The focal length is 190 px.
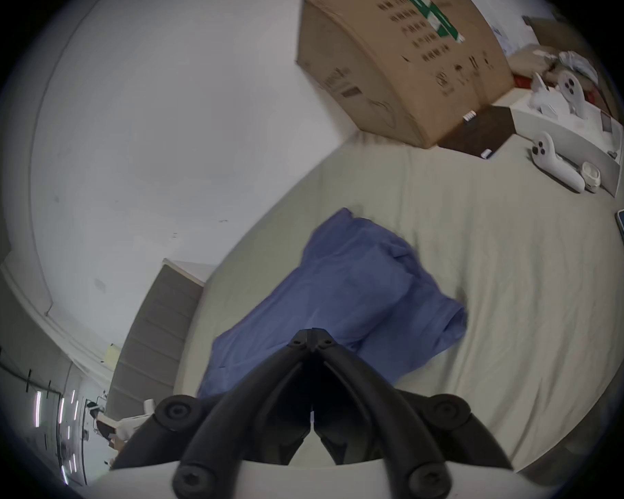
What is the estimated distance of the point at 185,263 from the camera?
4.158ft

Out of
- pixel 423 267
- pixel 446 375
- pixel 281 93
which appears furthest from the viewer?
pixel 281 93

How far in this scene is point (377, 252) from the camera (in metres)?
0.282

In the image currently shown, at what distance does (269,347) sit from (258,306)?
155mm

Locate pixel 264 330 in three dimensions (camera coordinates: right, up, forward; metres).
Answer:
(-0.114, -0.195, 0.432)

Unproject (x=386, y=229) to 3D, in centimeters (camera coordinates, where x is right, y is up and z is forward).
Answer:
(13.3, 3.6, 33.3)

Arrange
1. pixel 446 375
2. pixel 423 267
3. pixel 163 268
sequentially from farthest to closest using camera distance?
pixel 163 268, pixel 423 267, pixel 446 375

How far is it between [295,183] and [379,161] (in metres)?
0.586

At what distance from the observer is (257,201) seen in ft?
3.516

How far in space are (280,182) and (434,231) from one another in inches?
35.40

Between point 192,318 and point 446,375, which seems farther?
point 192,318

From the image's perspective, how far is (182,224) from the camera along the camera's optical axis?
1.086 meters

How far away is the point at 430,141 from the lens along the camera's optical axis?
0.396m

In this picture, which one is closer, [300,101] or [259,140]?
[300,101]

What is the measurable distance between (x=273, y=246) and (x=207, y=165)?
650 mm

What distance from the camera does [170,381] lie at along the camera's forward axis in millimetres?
719

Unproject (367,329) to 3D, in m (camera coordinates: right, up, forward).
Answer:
(0.073, -0.104, 0.234)

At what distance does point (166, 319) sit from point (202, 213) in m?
0.716

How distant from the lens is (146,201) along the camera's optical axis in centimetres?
94.5

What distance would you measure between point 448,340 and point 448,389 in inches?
2.37

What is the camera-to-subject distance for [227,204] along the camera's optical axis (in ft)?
3.474

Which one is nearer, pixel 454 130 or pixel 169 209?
pixel 454 130

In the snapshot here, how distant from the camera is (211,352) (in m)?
0.588
